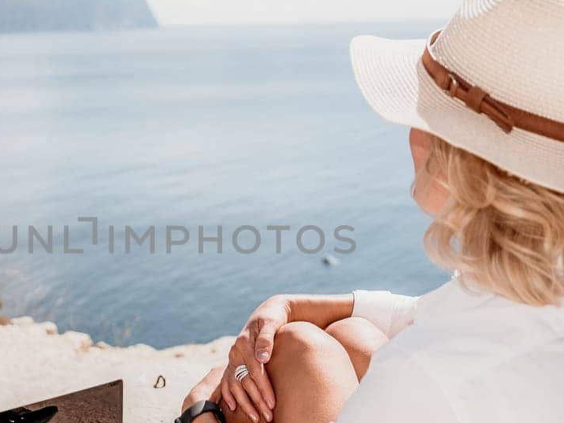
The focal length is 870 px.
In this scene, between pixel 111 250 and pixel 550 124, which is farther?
pixel 111 250

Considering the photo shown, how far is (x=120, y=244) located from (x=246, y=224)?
478 cm

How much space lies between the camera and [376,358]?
1337mm

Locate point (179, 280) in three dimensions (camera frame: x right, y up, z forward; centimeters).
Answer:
(-276, -184, 2309)

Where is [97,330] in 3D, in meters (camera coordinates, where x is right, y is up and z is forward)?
(-4.05, -2.62, 18.66)

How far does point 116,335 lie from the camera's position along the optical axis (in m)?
18.1

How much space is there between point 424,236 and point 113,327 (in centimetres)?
1812

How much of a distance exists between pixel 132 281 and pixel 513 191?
2171cm

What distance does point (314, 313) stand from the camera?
8.23ft

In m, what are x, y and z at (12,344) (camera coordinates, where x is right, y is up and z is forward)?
(-2.08, -1.03, 6.47)

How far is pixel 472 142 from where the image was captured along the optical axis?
4.62 ft

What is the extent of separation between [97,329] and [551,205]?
59.2ft

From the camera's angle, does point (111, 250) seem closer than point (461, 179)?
No

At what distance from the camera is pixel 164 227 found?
27815 millimetres

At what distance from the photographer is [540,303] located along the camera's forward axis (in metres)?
1.34

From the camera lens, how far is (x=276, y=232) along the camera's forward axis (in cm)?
2846

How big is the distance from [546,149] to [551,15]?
0.69 ft

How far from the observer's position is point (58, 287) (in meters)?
21.3

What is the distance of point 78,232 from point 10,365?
22532 millimetres

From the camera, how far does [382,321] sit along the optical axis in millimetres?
2507
